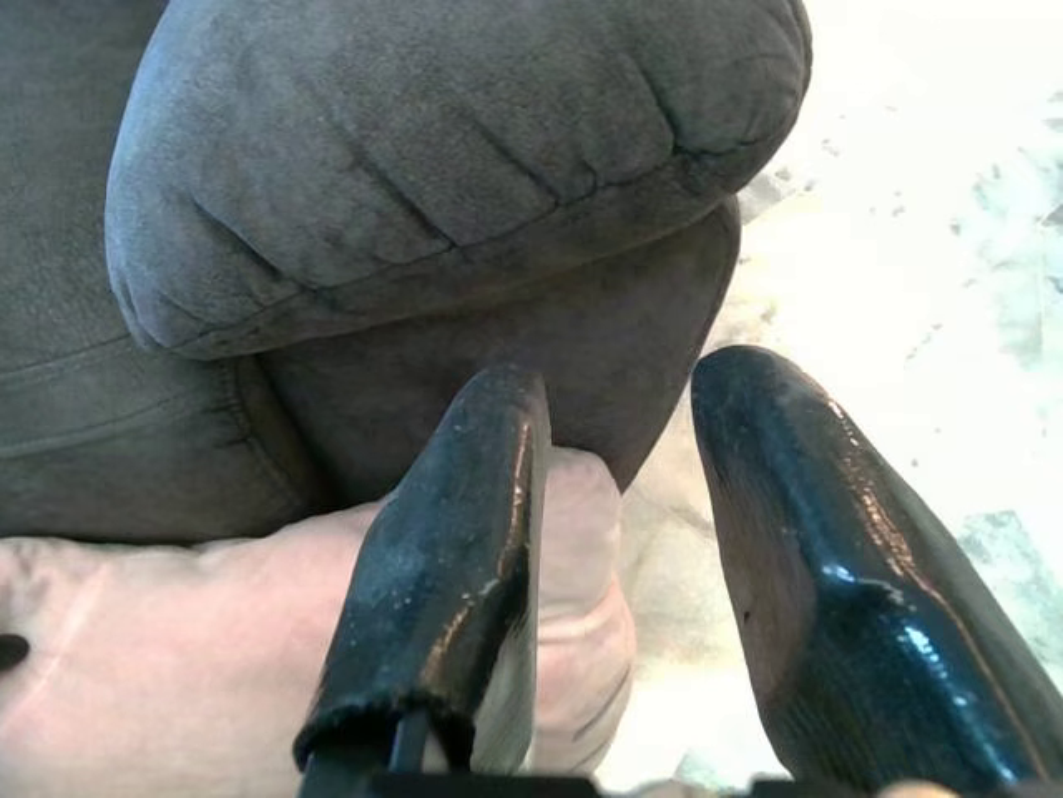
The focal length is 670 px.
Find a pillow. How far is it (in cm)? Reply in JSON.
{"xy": [334, 167], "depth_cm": 19.5}
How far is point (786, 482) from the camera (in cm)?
6.5
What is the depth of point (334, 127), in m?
0.192
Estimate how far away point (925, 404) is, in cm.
75.4
